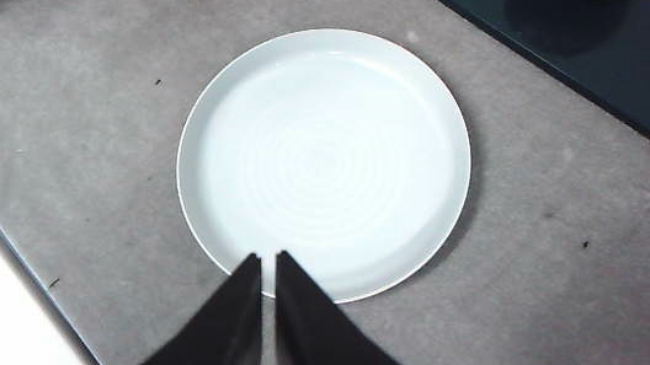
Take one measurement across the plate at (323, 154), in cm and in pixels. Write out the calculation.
Physical span ~ 18.4 cm
Edges: (177, 165), (469, 165)
Span in the image = 469 - 177 = 292 px
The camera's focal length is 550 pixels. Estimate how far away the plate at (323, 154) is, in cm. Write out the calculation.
Distance from the camera = focal length * physical span / span in the image = 550 * 18.4 / 292 = 34.7 cm
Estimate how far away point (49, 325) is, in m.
0.36
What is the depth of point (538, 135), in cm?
34.6
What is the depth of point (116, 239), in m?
0.38
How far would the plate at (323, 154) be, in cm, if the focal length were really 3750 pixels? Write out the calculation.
Distance from the camera = focal length * physical span / span in the image = 3750 * 18.4 / 292 = 236.3 cm
